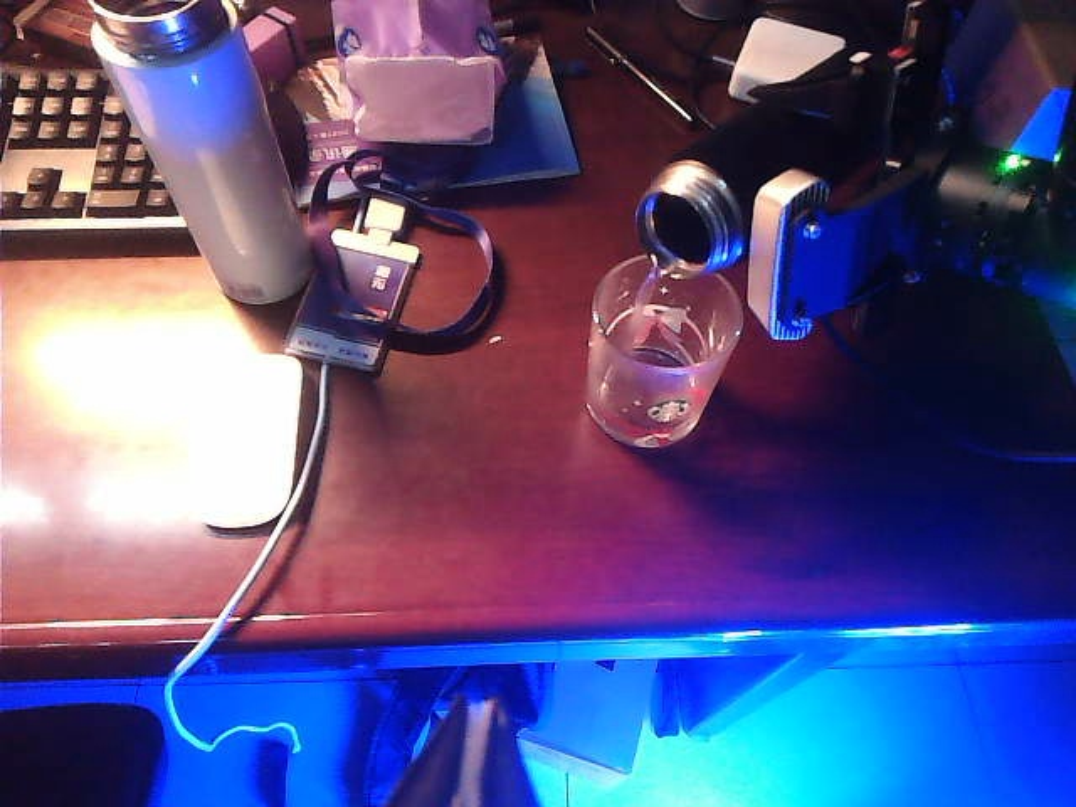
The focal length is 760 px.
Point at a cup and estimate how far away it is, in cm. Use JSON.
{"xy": [663, 328], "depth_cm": 44.8}
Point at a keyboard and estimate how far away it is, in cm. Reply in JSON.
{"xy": [76, 167], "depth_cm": 52.4}
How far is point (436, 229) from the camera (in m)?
0.542
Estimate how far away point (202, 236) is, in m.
0.458
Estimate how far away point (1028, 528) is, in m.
0.449
